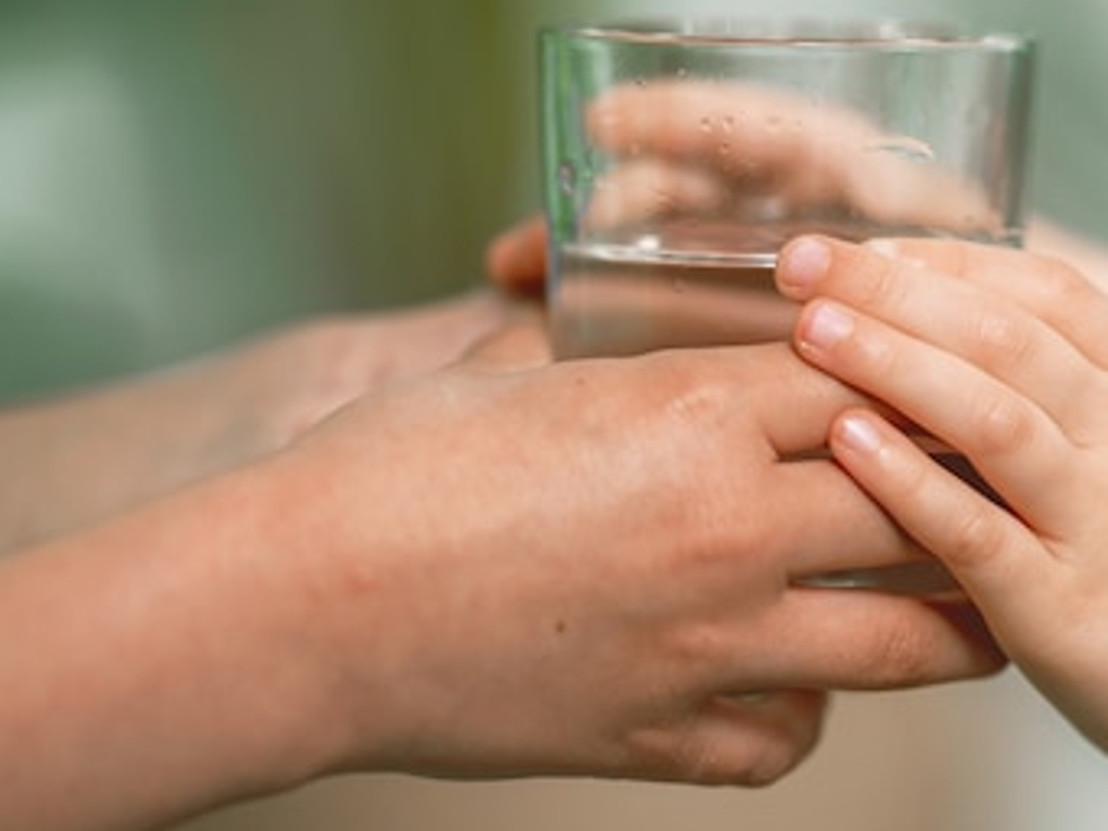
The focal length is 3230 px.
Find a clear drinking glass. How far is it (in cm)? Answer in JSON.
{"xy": [764, 171], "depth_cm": 49.4}
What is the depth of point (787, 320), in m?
0.49
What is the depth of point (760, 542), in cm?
49.0
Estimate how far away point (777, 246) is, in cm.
49.6
